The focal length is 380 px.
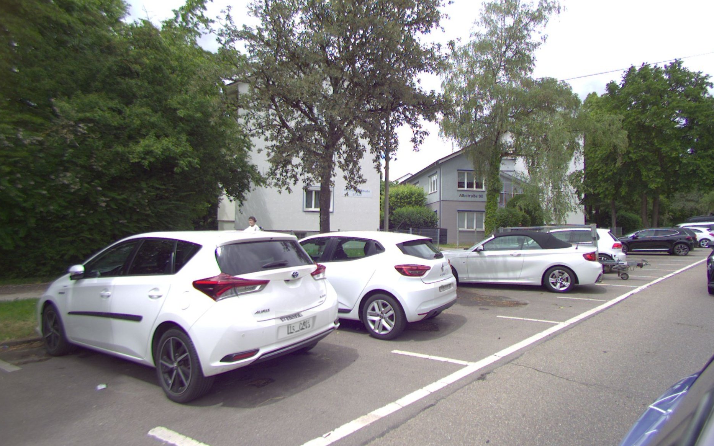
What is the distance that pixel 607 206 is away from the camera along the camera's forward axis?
2088 inches

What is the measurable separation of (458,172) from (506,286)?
24.3m

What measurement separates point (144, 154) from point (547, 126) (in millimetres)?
21614

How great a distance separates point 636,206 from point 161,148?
169ft

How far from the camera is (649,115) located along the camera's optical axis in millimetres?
29772

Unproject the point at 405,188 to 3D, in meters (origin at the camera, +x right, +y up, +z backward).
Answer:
(4.64, 3.20, -36.36)

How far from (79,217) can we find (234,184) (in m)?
4.47

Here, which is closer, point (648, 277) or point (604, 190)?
point (648, 277)

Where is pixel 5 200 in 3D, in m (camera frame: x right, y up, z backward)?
(-8.64, 0.54, -9.34)

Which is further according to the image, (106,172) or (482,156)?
(482,156)

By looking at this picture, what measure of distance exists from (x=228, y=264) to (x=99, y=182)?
922 centimetres

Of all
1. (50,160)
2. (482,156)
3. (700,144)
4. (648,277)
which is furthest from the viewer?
(700,144)

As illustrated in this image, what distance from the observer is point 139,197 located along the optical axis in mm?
11180

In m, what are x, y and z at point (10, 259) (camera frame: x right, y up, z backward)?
(-9.15, -0.92, -10.03)

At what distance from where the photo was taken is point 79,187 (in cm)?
995

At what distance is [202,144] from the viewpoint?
14056mm

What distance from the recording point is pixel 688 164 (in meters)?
28.6

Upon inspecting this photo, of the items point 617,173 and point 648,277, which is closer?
point 648,277

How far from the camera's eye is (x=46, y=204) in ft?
32.9

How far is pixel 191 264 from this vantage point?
136 inches

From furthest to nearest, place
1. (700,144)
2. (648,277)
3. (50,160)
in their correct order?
(700,144) > (648,277) > (50,160)

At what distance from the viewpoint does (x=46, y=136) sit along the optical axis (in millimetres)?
10850

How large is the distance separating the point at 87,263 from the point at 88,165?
836 centimetres
